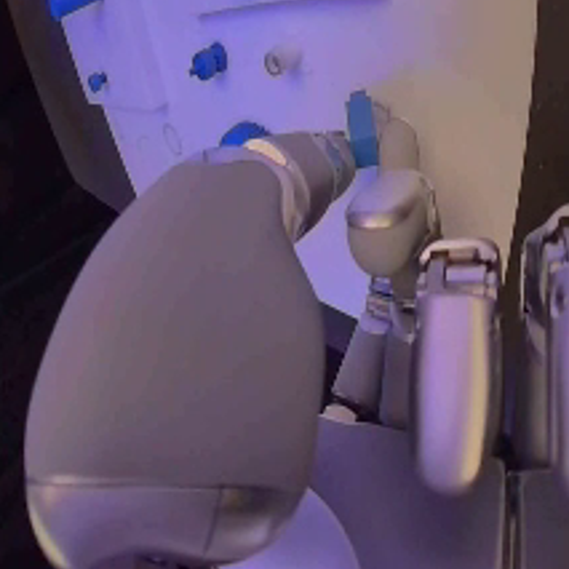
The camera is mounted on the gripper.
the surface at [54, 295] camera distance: 94.1 centimetres
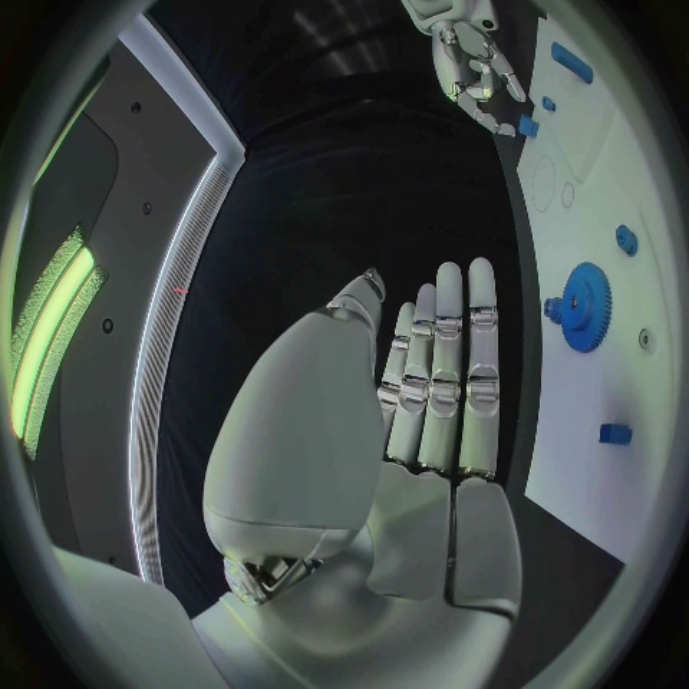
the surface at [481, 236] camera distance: 51.3 centimetres
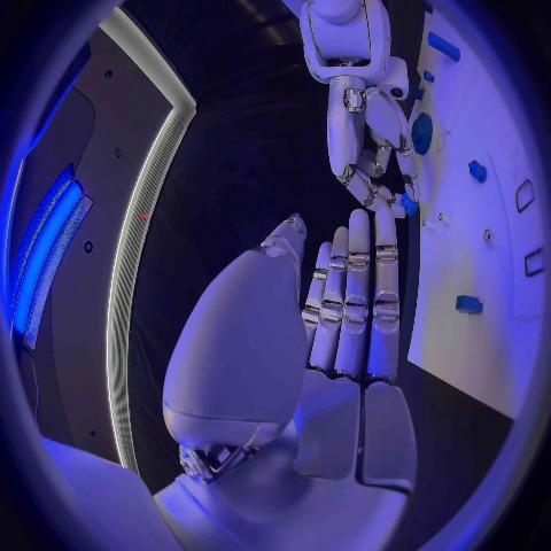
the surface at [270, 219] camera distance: 65.7 centimetres
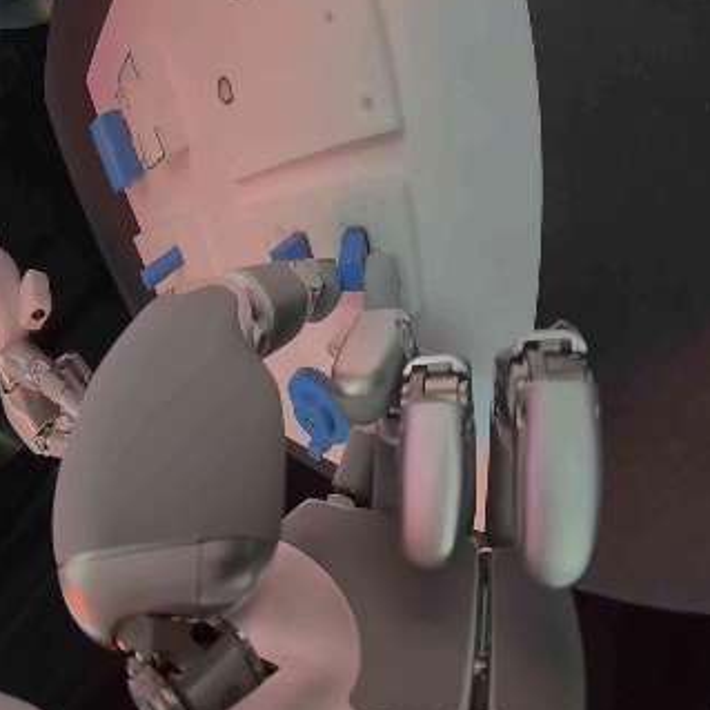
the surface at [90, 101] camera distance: 20.7 centimetres
